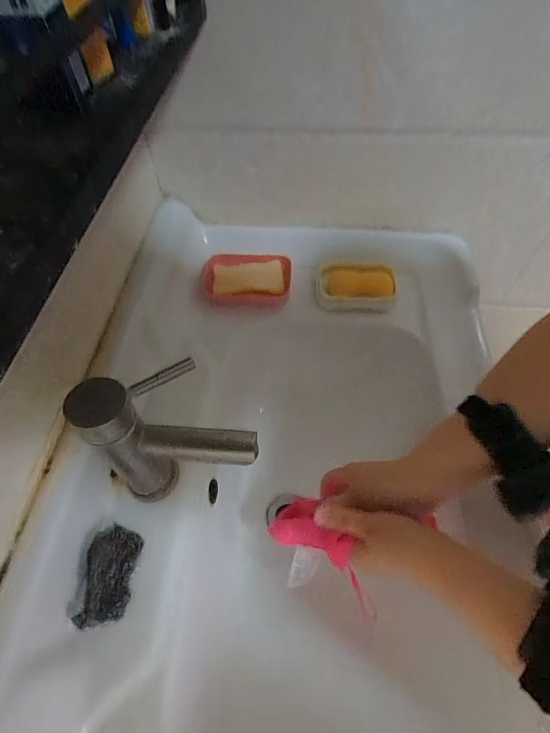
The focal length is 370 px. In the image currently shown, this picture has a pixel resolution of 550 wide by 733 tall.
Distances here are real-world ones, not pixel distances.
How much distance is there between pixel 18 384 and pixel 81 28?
0.845 ft

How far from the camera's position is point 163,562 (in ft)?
1.365

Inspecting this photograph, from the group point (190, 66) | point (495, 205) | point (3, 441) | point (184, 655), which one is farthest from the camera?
point (495, 205)

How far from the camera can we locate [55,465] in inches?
13.69

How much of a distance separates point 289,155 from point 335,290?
191 mm

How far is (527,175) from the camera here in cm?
50.2

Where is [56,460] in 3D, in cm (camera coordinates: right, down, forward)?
(-20.4, 8.7, 34.8)

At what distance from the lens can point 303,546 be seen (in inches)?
15.80

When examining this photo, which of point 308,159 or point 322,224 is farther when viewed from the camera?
point 322,224

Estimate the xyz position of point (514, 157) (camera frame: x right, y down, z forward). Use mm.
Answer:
(313, -273, 488)

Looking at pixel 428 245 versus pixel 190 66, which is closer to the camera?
pixel 190 66

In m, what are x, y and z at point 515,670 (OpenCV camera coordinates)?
(0.163, 0.207, 0.253)

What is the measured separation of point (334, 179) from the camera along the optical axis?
1.707 ft

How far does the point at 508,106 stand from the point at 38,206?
515 mm

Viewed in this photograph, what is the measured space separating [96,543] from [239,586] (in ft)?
0.583

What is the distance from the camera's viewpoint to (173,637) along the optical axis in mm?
368

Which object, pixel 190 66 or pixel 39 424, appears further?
pixel 190 66

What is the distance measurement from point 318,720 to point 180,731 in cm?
12.4

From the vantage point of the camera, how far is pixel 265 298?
551mm

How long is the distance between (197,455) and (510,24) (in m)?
0.514

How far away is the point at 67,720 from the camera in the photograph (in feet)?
0.941

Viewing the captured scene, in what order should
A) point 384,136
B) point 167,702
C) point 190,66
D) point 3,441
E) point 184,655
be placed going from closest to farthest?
point 3,441
point 167,702
point 184,655
point 190,66
point 384,136

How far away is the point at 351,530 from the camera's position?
1.091 feet
